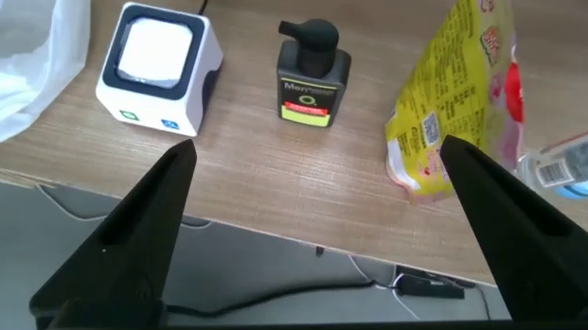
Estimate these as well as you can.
Query: Has the white barcode scanner at column 157, row 64 got more than 200 mm of space between it and the camera?
[1] No
[2] Yes
Result: 2
Query: In terms of depth, which comes first from the camera: the black pump bottle at column 312, row 75 or the yellow-green snack bag at column 455, row 117?
[1] the yellow-green snack bag
[2] the black pump bottle
Result: 1
Query: Does the point at column 80, row 180 lie beyond 790 mm of the camera?
[1] Yes
[2] No
Result: 2
Query: Let me know the depth of the point at column 555, row 182.
[1] 299 mm
[2] 629 mm
Result: 1
Query: Taking depth into account, what's the distance between the yellow-green snack bag at column 455, row 117 and the black pump bottle at column 312, row 75?
[1] 119 mm
[2] 204 mm
[3] 352 mm
Result: 1
Query: Let me check the distance from the white barcode scanner at column 157, row 64 to the point at column 69, row 89.
[1] 127 mm
[2] 82 mm
Result: 1
Query: What's the camera's distance to the point at column 238, row 74?
[1] 259 mm
[2] 125 mm
[3] 372 mm
[4] 180 mm
Result: 3
